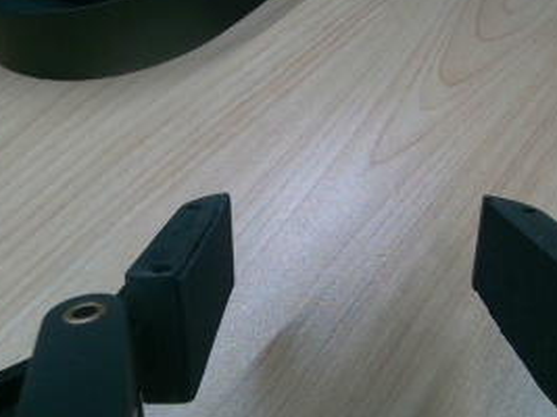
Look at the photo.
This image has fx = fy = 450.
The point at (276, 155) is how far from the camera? Somewhere near 155 mm.
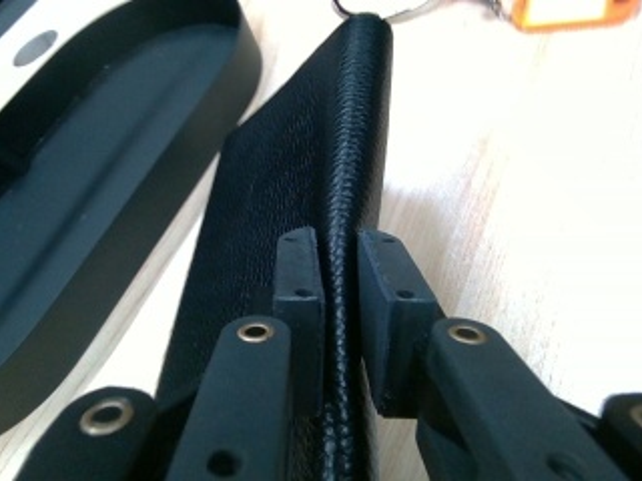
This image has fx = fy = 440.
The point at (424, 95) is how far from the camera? Somewhere near 208 mm.
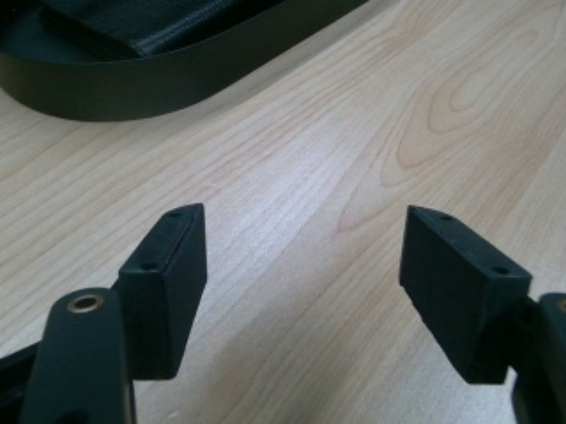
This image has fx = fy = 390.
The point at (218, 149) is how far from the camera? Somewhere near 170 mm.
